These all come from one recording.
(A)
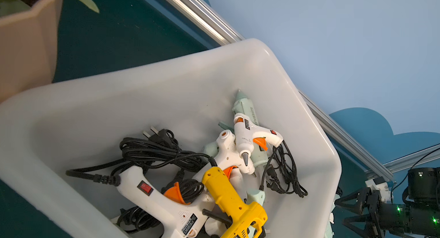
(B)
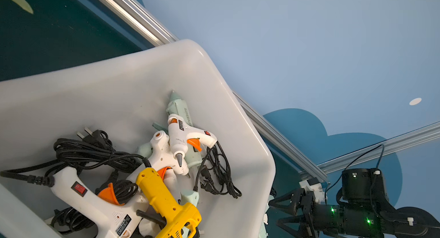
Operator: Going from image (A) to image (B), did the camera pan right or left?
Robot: Right
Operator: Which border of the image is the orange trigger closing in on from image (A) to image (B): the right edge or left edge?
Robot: Left edge
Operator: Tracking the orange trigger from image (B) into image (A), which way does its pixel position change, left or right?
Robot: Right
